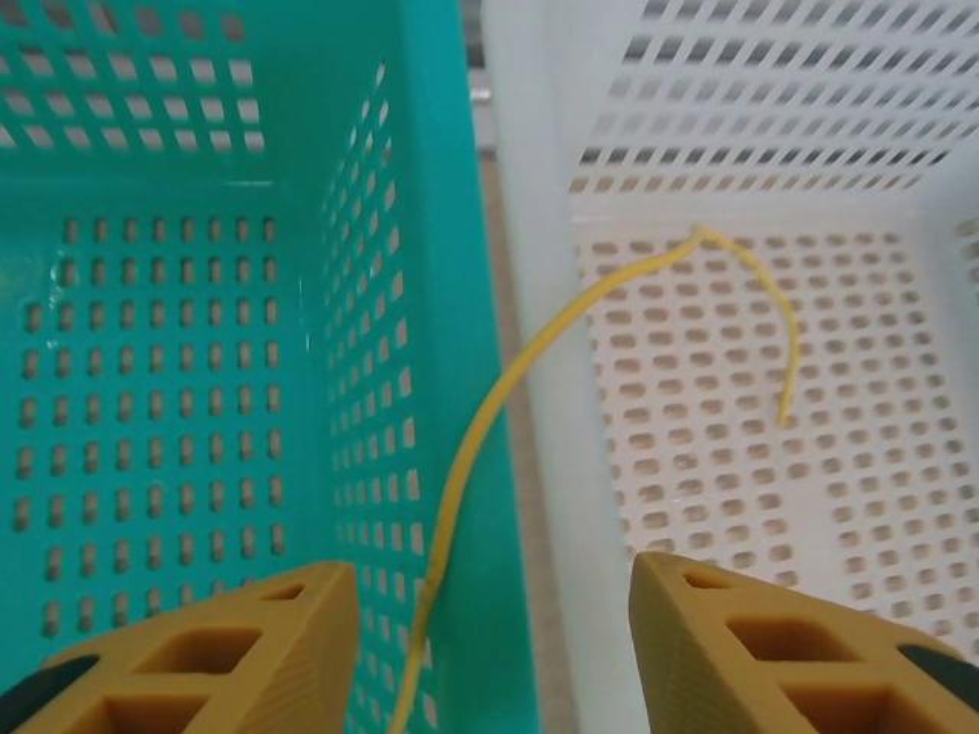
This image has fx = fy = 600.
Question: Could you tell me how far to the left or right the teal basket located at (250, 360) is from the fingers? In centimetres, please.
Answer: left: 7.9 centimetres

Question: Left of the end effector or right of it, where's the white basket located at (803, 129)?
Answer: right

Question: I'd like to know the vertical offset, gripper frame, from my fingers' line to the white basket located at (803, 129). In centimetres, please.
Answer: up: 5.4 centimetres

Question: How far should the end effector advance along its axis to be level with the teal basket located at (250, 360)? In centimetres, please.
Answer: 10.7 centimetres

